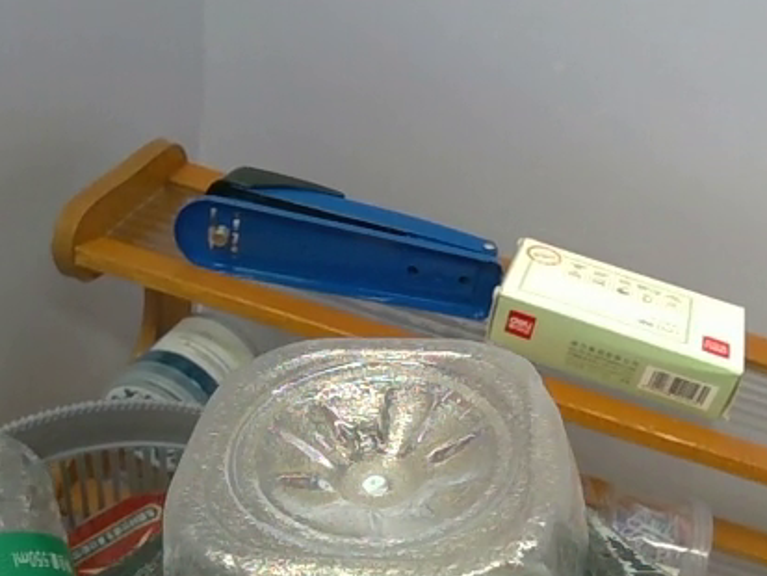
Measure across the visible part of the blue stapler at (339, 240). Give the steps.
Actual size ≈ 4.8 cm
Edge pixels: (327, 292), (350, 200)
Size in the image = √((350 − 327)² + (292 − 200)²) = 95 px
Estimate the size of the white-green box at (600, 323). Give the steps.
Actual size ≈ 11.0 cm
Edge pixels: (499, 290), (741, 369)
Size in the image = √((741 − 499)² + (369 − 290)²) = 255 px
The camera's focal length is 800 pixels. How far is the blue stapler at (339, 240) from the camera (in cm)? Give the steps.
Depth = focal length × actual size / size in the image = 800 × 4.8 / 95 = 40.4 cm
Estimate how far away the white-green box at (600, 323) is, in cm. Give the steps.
Depth = focal length × actual size / size in the image = 800 × 11.0 / 255 = 34.5 cm
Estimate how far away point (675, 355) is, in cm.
34.6
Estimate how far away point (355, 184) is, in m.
0.509
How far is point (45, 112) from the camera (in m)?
0.419
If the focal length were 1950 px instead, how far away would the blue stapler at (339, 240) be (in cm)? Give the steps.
Depth = focal length × actual size / size in the image = 1950 × 4.8 / 95 = 98.5 cm
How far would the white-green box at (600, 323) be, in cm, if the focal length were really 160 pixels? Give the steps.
Depth = focal length × actual size / size in the image = 160 × 11.0 / 255 = 6.9 cm
